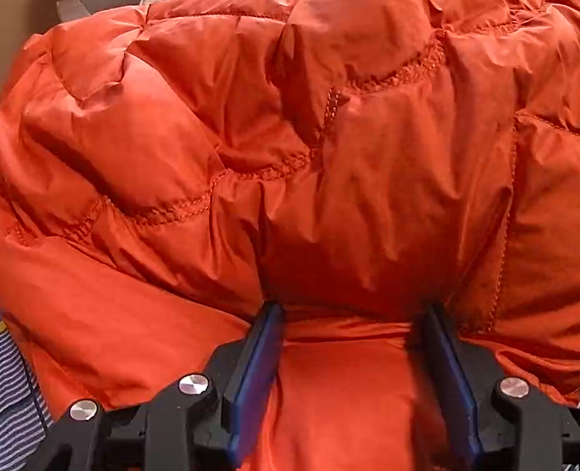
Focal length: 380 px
Question: How much distance lies between pixel [184, 265] and pixel [473, 378], point to point? I need it in m. Reply in plain English.
Answer: About 0.087 m.

Question: quick q: pixel [184, 265] under 0.3 m from the cam?
Answer: Yes

Question: What is the Euclidean distance between pixel [262, 370] and pixel [542, 279]? I need it in m. Reply in plain English.
Answer: They're about 0.079 m apart.

Question: what is distance between pixel [375, 469] and pixel [57, 449]
I need it in m. Reply in plain English.
Answer: Around 0.074 m.

